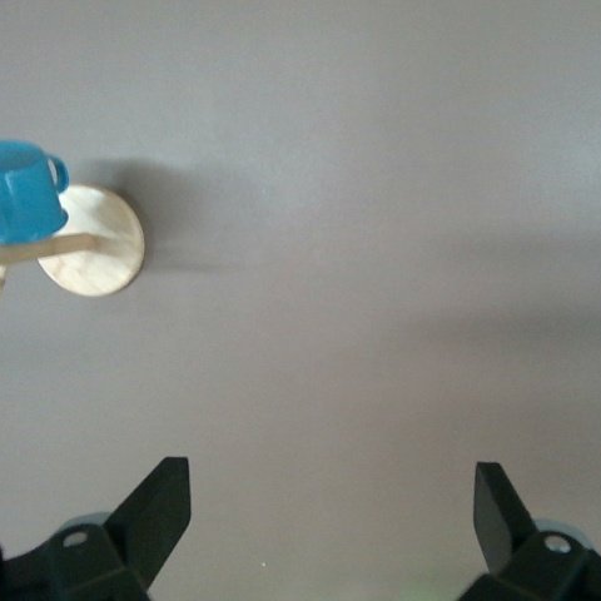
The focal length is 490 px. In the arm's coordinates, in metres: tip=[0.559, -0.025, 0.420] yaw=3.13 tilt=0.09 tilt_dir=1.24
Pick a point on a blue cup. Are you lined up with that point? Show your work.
Blue cup: pixel (13, 188)
Going straight down, the gripper lands at: (364, 298)
Gap right in the picture ≈ -0.293 m
Gap up in the picture ≈ 0.125 m
Picture right, in the arm's axes = (cos(yaw), sin(yaw)) = (cos(3.13), sin(3.13)) = (-1.000, 0.012)
Picture up, in the arm's axes = (-sin(yaw), cos(yaw)) = (-0.012, -1.000)
Move = gap right · picture right + gap up · picture up = -0.293 · (-1.000, 0.012) + 0.125 · (-0.012, -1.000) = (0.291, -0.129) m
Target = tip + move = (0.559, -0.025) + (0.291, -0.129) = (0.850, -0.154) m
Length of the move = √(0.291² + (-0.129)²) = 0.318 m
Lined up (within 0.02 m)? 0.318 ≥ 0.02, so no
